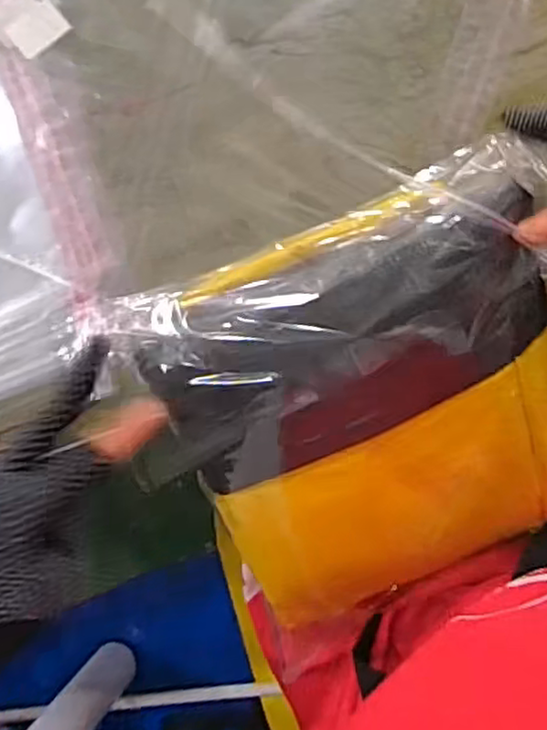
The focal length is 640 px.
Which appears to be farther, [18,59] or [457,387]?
[18,59]

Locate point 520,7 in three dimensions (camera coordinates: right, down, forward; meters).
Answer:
(0.162, -0.235, 0.367)

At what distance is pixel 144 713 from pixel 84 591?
18.9 centimetres

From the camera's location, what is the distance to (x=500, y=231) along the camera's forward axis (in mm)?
334

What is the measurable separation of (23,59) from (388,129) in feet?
0.90

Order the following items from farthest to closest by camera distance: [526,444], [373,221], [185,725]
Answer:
[185,725] > [526,444] > [373,221]

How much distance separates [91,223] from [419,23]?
0.28 metres

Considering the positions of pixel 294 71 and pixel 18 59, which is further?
pixel 18 59

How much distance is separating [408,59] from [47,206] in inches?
11.06

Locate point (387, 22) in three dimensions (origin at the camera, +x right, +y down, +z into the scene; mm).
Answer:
(78, -236, 398)

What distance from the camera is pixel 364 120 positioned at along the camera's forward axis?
409 mm

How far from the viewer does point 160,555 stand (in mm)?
1107

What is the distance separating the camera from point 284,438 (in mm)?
375

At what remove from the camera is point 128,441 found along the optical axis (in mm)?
354

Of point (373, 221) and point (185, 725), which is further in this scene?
point (185, 725)

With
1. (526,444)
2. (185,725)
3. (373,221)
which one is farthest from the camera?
(185,725)

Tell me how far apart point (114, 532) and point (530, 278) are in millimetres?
859

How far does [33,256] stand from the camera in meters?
0.49

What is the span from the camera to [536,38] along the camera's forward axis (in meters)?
0.37

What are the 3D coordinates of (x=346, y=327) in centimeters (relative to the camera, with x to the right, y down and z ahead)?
(4.1, -2.3, 34.5)

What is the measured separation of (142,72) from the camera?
1.464 feet

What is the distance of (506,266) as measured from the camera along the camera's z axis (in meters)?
0.34

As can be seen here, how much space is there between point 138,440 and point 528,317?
224 mm
